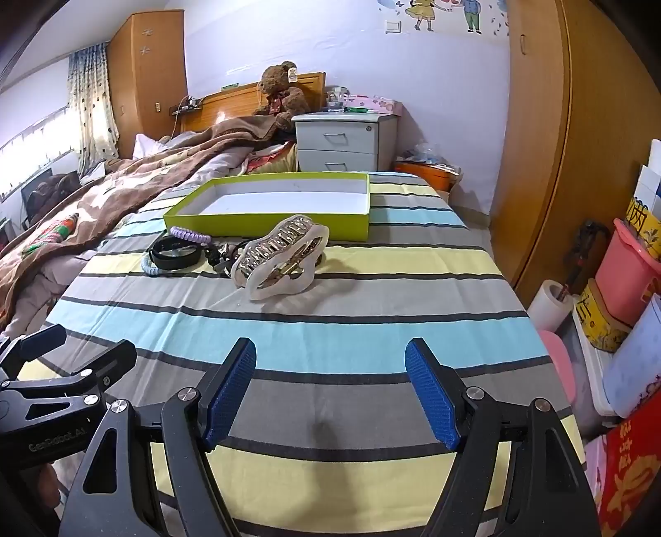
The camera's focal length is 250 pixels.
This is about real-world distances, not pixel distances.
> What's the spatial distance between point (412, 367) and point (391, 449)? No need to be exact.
57 millimeters.
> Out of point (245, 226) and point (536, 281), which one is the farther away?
Point (536, 281).
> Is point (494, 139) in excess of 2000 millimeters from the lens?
No.
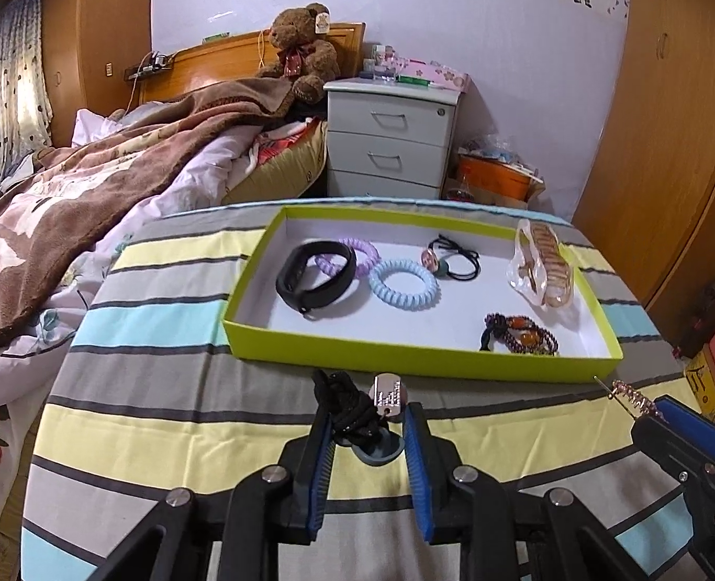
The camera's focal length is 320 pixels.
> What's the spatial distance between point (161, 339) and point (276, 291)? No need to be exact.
97 millimeters.
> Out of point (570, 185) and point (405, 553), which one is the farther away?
Point (570, 185).
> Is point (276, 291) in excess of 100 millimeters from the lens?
Yes.
